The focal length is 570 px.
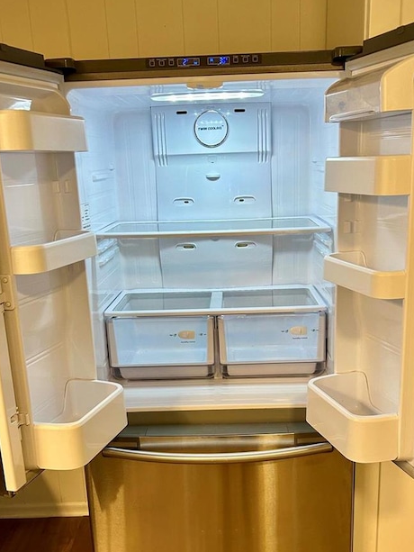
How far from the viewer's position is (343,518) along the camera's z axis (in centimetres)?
154

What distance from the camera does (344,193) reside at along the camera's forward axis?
1322 millimetres

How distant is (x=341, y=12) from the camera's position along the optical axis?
1663 millimetres

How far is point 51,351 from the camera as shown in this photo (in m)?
1.40

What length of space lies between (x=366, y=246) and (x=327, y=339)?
37 cm

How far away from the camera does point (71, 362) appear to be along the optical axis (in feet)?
4.87

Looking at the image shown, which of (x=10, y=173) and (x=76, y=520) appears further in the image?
(x=76, y=520)

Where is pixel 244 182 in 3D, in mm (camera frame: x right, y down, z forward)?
(119, -297, 1855)

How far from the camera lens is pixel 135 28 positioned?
1.93 metres

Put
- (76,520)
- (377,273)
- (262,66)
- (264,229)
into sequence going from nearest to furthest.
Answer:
(377,273) < (262,66) < (264,229) < (76,520)

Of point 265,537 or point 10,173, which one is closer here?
point 10,173

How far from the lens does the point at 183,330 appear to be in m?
1.76

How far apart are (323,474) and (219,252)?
77 centimetres

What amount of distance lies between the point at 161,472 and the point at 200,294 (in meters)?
0.62

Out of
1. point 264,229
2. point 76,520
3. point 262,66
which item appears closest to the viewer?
point 262,66

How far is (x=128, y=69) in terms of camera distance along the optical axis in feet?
4.60

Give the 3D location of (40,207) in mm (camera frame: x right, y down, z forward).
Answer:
(-379, -154, 1325)

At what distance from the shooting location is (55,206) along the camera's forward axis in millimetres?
1407

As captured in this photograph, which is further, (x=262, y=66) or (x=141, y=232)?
(x=141, y=232)

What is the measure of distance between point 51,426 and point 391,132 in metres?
0.96

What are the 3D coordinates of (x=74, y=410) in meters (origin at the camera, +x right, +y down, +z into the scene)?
(-0.34, 0.34, 1.44)

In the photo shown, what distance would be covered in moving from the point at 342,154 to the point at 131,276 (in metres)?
0.82

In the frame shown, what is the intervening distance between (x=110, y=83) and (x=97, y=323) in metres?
0.63
